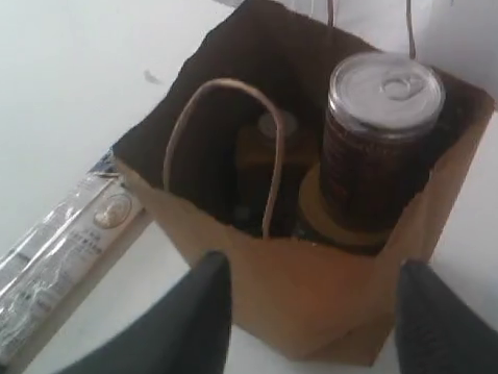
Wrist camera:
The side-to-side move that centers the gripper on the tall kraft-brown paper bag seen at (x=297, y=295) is 0.01 m to the left.
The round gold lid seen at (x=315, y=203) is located 0.28 m from the end effector's fingertips.
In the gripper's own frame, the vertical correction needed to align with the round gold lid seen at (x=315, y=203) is 0.10 m down.
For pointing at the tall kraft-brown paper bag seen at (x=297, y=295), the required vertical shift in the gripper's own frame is down.
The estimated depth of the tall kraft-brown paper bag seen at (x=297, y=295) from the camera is 0.33 m.
